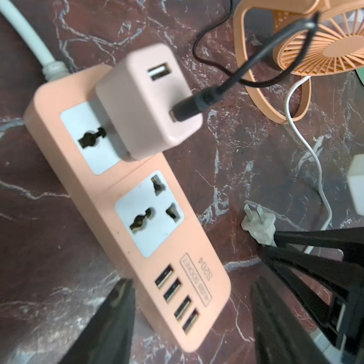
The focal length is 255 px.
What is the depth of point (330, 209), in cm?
33.9
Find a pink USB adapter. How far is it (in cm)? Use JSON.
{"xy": [147, 102], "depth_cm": 10.3}
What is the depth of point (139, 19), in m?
0.20
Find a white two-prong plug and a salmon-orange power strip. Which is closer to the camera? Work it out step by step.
White two-prong plug: at (259, 225), depth ≈ 24.0 cm
Salmon-orange power strip: at (143, 217), depth ≈ 14.5 cm
Depths: 14.5 < 24.0
Closer: salmon-orange power strip
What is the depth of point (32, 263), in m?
0.13
